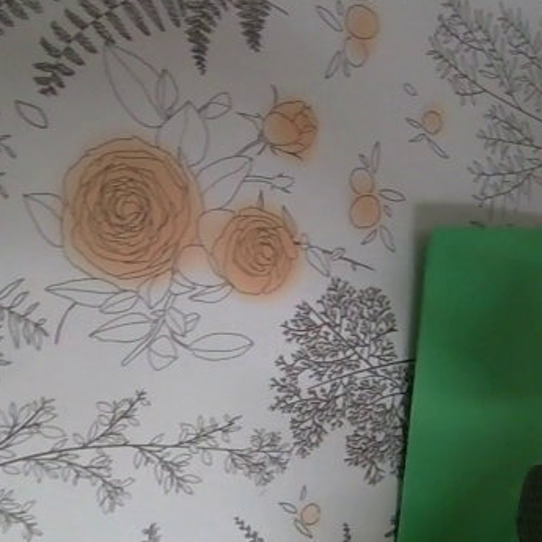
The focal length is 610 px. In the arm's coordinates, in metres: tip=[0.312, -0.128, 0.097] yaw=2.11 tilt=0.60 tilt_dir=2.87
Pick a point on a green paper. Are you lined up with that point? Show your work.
Green paper: at (506, 289)
Where the gripper would land if it went straight down: (87, 385)
Error right in the picture: about 0.156 m
Error up in the picture: about 0.020 m
Picture right, in the arm's axes = (cos(yaw), sin(yaw)) = (cos(2.11), sin(2.11)) = (-0.513, 0.858)
Picture up, in the arm's axes = (-sin(yaw), cos(yaw)) = (-0.858, -0.513)
Move = error right * picture right + error up * picture up = 0.156 * (-0.513, 0.858) + 0.020 * (-0.858, -0.513) = (-0.097, 0.124) m
Goal = tip + move = (0.312, -0.128) + (-0.097, 0.124) = (0.215, -0.004) m
Distance to move = sqrt((-0.097)^2 + 0.124^2) = 0.157 m
Lined up (within 0.02 m)? 0.157 >= 0.02, so no
